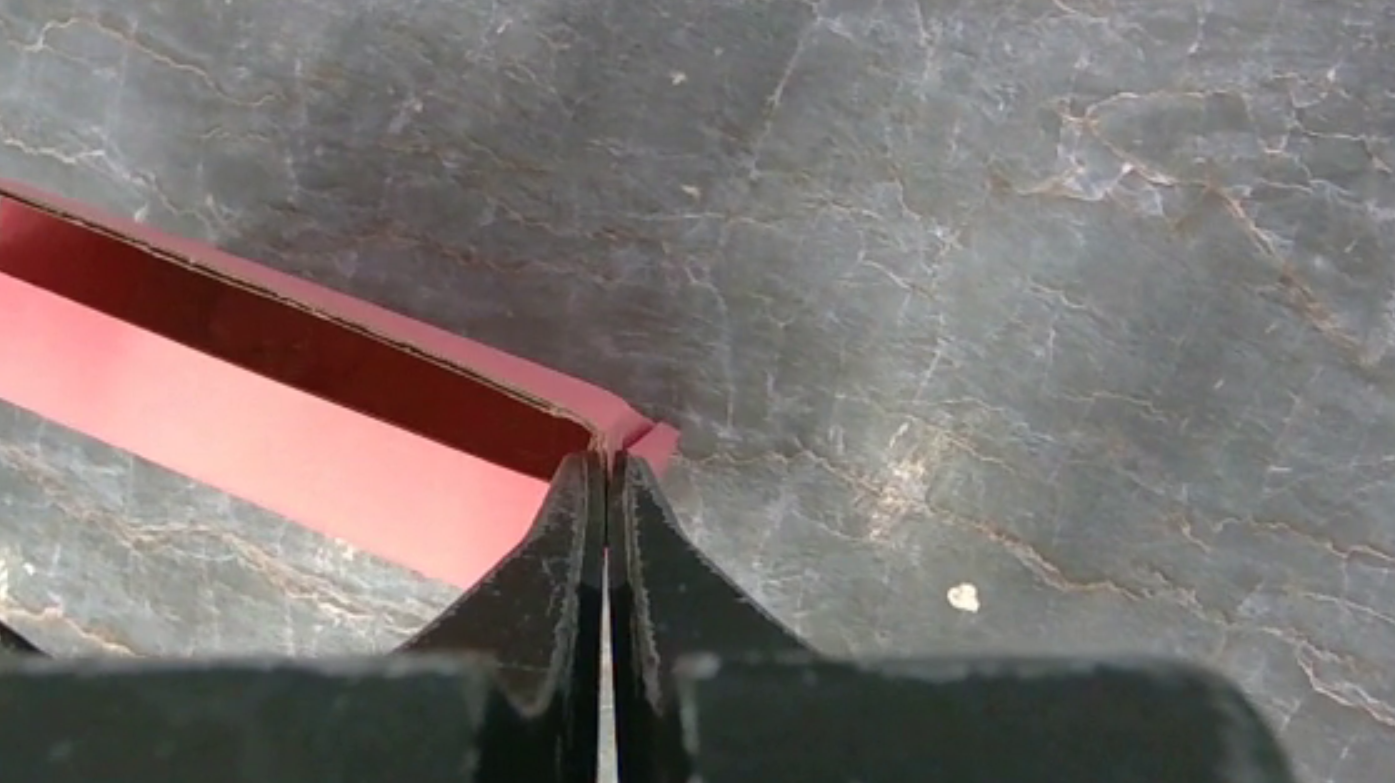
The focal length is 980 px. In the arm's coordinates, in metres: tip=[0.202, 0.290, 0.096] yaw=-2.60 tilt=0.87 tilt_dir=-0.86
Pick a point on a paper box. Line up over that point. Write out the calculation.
Paper box: at (391, 434)
Going straight down, the gripper lands at: (676, 426)
Error right in the image ≈ -0.037 m
Error up in the image ≈ 0.006 m
Image right, in the arm's axes = (cos(yaw), sin(yaw)) = (cos(-2.60), sin(-2.60)) = (-0.857, -0.516)
Image up, in the arm's axes = (-sin(yaw), cos(yaw)) = (0.516, -0.857)
Move = error right × image right + error up × image up = -0.037 × (-0.857, -0.516) + 0.006 × (0.516, -0.857) = (0.035, 0.014) m
New position = tip + move = (0.202, 0.290) + (0.035, 0.014) = (0.237, 0.304) m
Length of the move = √(0.035² + 0.014²) = 0.038 m
Lined up before moving (within 0.02 m)? 0.038 ≥ 0.02, so no
